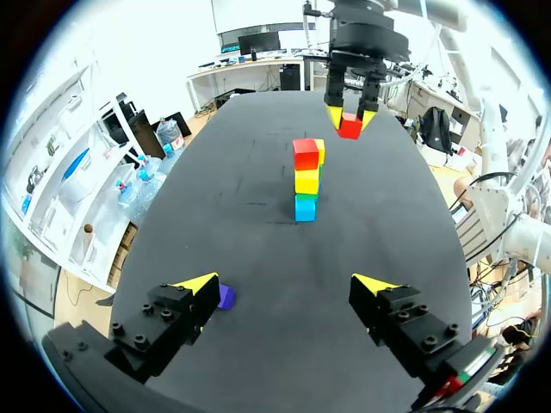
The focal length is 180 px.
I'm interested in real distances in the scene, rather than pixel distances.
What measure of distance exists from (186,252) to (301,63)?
2465 millimetres

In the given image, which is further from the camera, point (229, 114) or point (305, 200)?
point (229, 114)

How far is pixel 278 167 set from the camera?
0.372m

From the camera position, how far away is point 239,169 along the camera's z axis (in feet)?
1.242

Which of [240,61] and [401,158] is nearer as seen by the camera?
[401,158]

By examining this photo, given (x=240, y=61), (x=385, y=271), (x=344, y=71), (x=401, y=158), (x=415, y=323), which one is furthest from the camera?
(x=240, y=61)

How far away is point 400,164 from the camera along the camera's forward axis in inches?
14.32

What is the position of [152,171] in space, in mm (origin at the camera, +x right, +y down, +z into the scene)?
(-950, -281, 1044)

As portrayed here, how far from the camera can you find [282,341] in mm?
189

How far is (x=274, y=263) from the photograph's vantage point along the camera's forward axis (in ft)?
0.834

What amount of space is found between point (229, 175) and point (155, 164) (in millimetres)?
1160

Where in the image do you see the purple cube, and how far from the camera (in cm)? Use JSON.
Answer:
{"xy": [225, 297], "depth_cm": 20.2}

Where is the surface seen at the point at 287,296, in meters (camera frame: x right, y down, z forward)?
(0.006, 0.116, 0.225)

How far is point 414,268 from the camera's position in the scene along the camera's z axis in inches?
8.89

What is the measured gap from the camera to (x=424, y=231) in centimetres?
26.0

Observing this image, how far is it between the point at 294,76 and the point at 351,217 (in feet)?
7.822

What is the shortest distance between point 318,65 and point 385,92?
1.075m

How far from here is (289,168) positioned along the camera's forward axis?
1.209 ft
